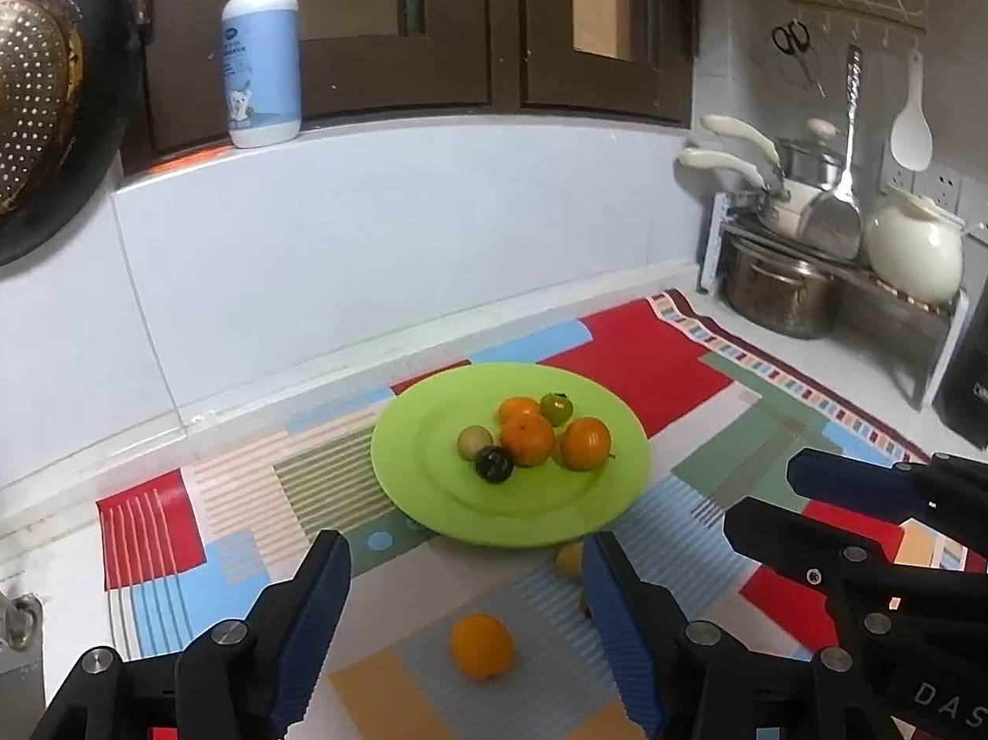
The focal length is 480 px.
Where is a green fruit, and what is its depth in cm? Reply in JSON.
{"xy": [556, 407], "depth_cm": 39.7}
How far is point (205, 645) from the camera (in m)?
0.07
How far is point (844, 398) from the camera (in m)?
0.45
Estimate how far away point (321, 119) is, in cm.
35.5
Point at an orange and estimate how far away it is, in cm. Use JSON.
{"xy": [481, 647], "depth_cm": 23.0}
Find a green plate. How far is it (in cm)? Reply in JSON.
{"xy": [547, 502], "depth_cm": 34.1}
